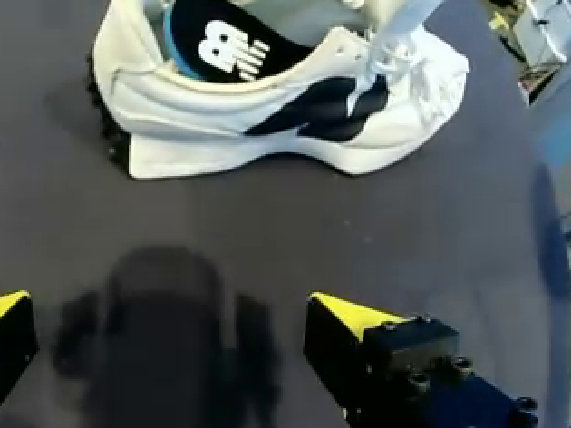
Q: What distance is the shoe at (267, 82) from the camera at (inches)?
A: 7.1 in.
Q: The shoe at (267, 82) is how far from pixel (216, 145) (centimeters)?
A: 6.3 cm.
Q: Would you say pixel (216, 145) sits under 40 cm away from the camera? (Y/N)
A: Y.
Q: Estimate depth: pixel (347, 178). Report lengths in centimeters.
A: 28.3 cm.
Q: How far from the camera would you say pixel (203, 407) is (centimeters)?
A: 21.1 cm.
